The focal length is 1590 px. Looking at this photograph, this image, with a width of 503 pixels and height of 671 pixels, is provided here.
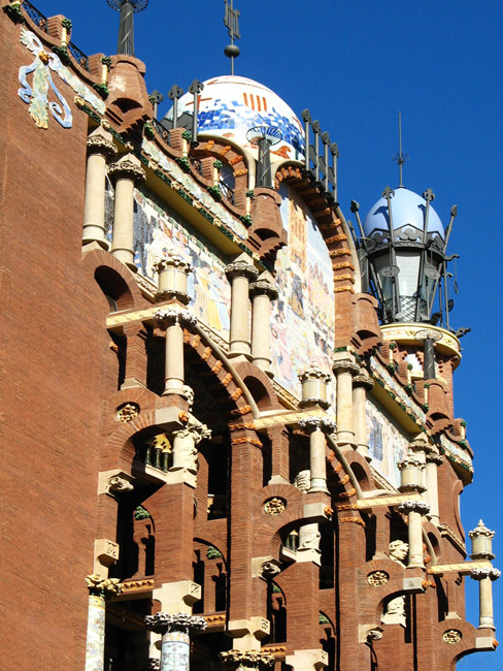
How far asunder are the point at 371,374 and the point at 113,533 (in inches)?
598

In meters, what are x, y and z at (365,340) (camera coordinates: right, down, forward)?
(2.85, 0.12, 39.72)

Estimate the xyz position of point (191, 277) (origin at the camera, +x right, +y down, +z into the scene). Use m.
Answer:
(-1.24, -1.19, 32.53)

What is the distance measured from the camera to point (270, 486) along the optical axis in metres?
31.2

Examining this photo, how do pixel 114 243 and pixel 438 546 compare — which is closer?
pixel 114 243

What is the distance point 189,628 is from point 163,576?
979 mm

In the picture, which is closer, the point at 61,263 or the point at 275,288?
the point at 61,263

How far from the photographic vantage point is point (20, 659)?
77.6 feet

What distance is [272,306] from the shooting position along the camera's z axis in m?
35.5

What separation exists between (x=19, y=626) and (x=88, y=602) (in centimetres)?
184

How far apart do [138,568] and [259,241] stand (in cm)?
823

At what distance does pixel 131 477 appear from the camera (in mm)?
26797

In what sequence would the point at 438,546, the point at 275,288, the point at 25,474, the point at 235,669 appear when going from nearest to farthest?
the point at 25,474
the point at 235,669
the point at 275,288
the point at 438,546

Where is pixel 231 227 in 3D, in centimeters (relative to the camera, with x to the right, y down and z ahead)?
(-43, -232, 3409)

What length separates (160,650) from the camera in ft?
91.8

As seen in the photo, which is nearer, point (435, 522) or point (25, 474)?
point (25, 474)

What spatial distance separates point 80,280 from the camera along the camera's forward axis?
27500mm

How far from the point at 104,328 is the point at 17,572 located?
542 cm

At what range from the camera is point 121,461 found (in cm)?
2661

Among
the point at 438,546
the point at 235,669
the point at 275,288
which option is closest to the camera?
the point at 235,669

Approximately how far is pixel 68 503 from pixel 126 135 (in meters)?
8.28

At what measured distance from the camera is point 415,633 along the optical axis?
39062 mm

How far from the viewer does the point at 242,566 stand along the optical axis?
30125mm
